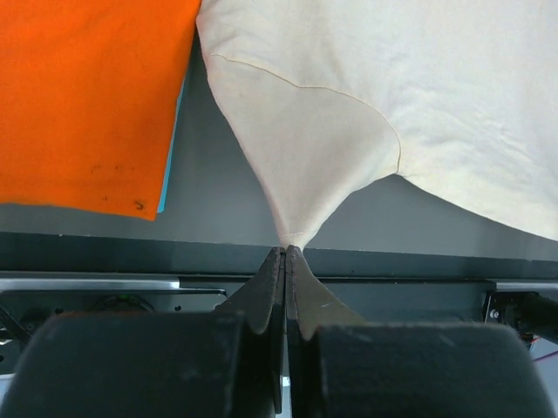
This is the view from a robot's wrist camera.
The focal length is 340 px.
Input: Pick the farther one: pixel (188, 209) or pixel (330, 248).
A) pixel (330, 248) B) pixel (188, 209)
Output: A
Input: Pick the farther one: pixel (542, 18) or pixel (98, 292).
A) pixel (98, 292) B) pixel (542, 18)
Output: B
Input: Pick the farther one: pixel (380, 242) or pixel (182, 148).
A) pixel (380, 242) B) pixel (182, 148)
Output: A
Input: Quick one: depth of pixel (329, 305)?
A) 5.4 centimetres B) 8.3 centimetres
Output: B
